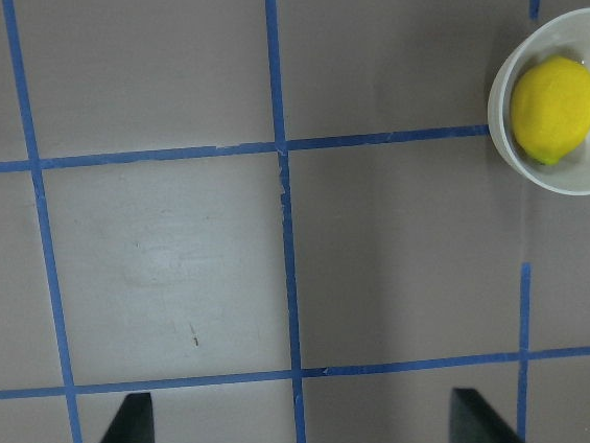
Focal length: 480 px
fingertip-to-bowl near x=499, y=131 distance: 34 cm
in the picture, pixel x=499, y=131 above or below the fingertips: above
